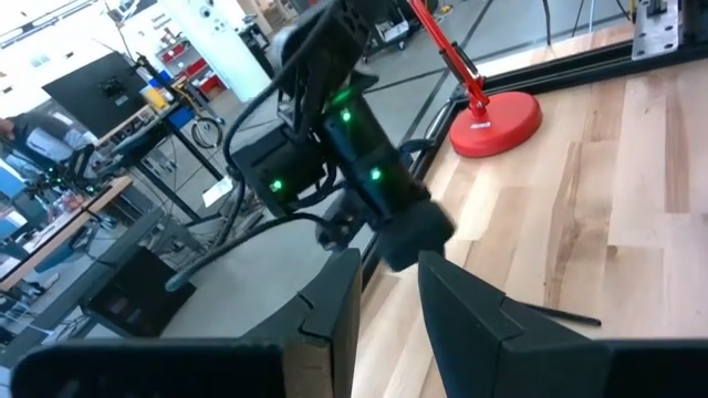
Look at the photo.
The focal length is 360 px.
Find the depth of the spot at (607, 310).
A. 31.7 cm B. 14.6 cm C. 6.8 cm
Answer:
A
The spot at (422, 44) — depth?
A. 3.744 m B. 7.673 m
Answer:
A
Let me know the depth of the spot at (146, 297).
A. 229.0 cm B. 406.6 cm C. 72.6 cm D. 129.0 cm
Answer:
A
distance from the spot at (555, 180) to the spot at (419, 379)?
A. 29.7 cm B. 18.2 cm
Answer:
A
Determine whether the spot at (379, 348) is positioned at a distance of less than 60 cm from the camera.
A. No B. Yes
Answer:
B
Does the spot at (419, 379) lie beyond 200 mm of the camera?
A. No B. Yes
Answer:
B
